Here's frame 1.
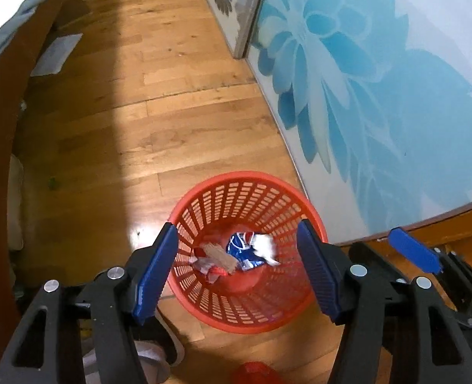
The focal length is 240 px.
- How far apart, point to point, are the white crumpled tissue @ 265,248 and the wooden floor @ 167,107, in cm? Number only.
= 51.9
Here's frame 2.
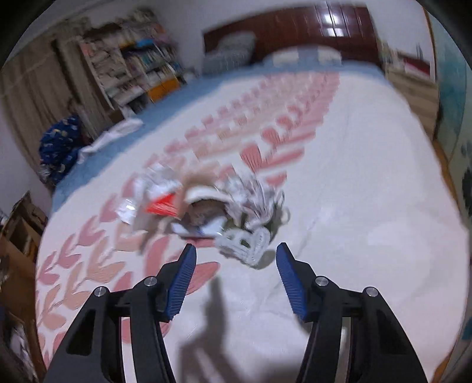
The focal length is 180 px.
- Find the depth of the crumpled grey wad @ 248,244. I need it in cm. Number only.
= 16.0
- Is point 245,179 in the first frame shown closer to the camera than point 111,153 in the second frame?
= yes
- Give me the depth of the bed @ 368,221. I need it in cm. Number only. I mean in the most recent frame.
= 14.4
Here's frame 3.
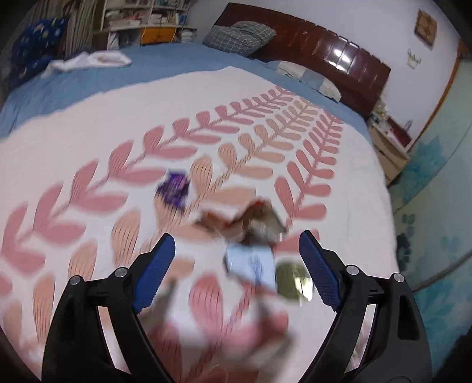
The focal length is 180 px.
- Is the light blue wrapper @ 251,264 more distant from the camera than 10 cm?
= yes
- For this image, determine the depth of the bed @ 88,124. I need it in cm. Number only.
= 27.2
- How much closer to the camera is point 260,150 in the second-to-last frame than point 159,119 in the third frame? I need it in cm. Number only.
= 4.6
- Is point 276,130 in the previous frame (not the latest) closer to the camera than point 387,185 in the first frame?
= yes
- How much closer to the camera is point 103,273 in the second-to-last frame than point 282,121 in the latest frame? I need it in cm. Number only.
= 30.1
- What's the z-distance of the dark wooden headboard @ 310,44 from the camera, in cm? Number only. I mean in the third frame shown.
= 116.0
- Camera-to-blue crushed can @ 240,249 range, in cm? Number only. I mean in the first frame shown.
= 57.1
